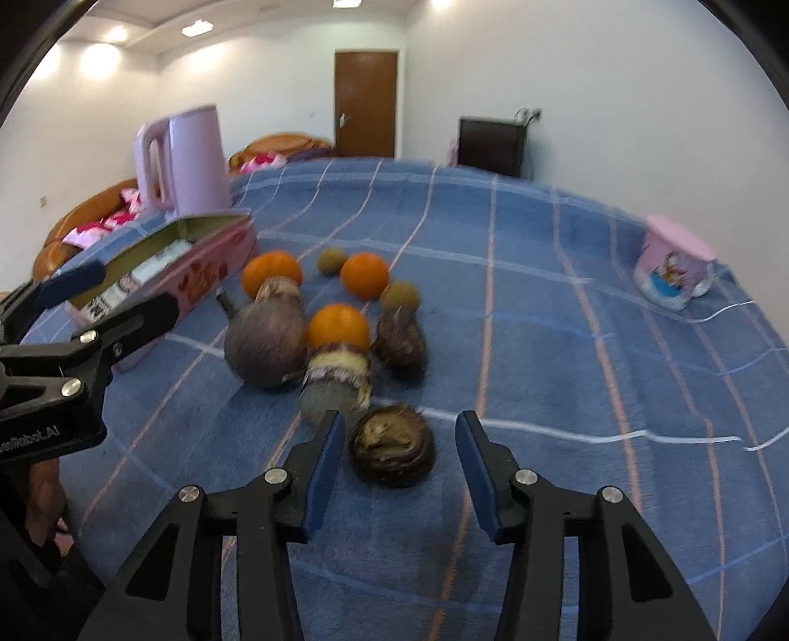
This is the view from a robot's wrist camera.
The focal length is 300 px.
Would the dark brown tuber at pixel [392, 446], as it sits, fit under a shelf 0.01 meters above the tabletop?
No.

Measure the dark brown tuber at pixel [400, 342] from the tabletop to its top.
Around 0.027 meters.

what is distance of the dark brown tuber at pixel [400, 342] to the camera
Around 0.151 meters.

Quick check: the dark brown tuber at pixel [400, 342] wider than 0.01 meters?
Yes.

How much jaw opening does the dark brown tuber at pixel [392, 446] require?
Around 0.034 meters.

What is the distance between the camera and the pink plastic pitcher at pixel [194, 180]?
Around 0.369 meters.

